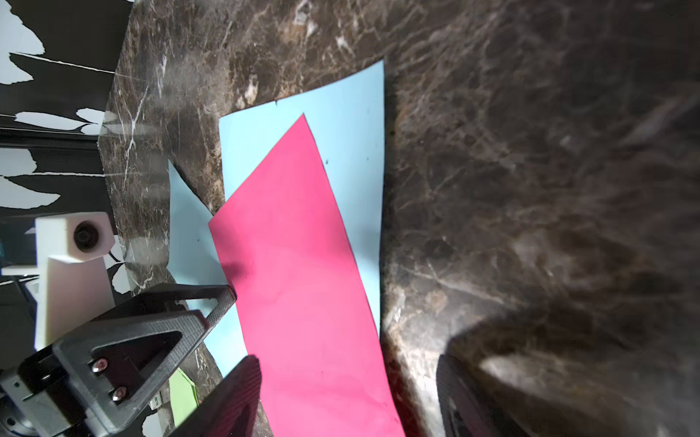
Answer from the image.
Quick one: depth of the spot at column 629, row 306? In millimeters, please. Answer: roughly 62 mm
does the camera sit more than 40 mm from the spot at column 409, row 284
Yes or no? Answer: yes
How far away does the spot at column 385, row 357 sit from the point where this was shot? In millimeters, please. Answer: roughly 115 mm
Estimate how far from the lens the spot at column 278, row 327 is. In millimeters, please. Answer: roughly 170 mm
Find the real distance, not the image one, between the spot at column 409, row 284 and the spot at column 385, row 357. In millimeters, please. Answer: roughly 39 mm
ok so the spot at column 537, row 286 and the spot at column 96, row 259, which one is further away from the camera in this shot Answer: the spot at column 96, row 259
How far back from the lens is the spot at column 397, row 42? In millimeters, please. Answer: roughly 90 mm
What's the 3D distance the spot at column 537, row 286 to the spot at column 278, row 327? In millimeters, please. Answer: roughly 150 mm
